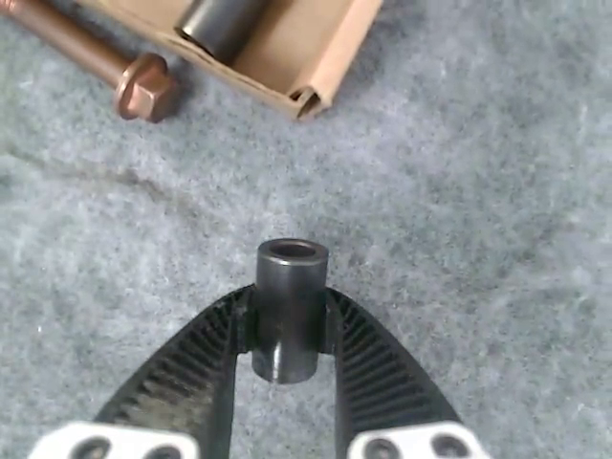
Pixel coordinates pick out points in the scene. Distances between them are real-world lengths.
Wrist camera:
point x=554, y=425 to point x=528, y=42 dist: 12.9 cm.
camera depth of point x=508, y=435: 14.7 cm.
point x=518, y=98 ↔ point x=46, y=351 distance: 17.1 cm.
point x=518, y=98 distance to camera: 14.2 cm.
